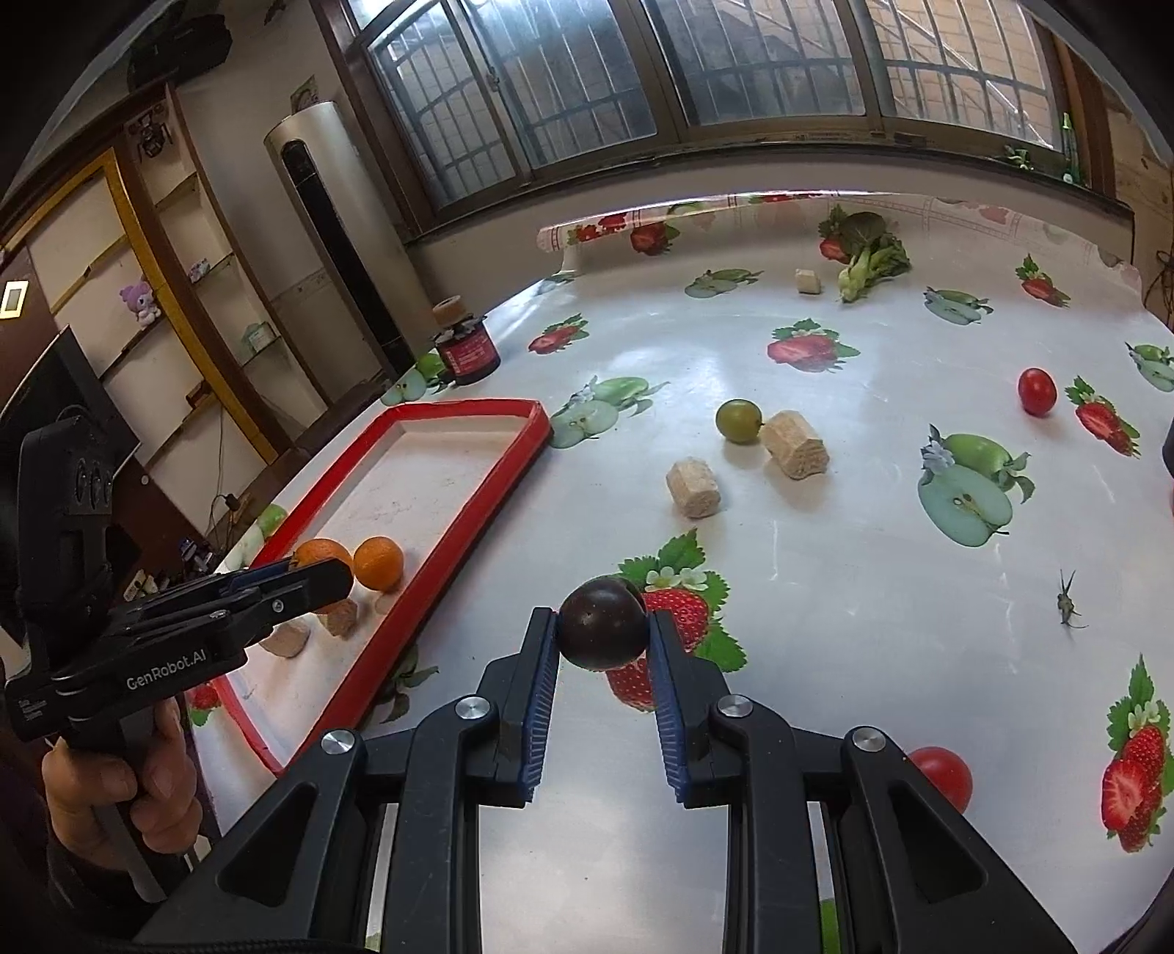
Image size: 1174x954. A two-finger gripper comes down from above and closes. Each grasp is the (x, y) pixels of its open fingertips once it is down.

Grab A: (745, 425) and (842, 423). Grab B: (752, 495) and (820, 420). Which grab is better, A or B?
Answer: B

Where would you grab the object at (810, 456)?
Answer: [[742, 454], [846, 454]]

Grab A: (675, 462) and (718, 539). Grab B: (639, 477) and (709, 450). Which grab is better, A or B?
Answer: A

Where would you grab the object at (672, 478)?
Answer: [[657, 513], [732, 482]]

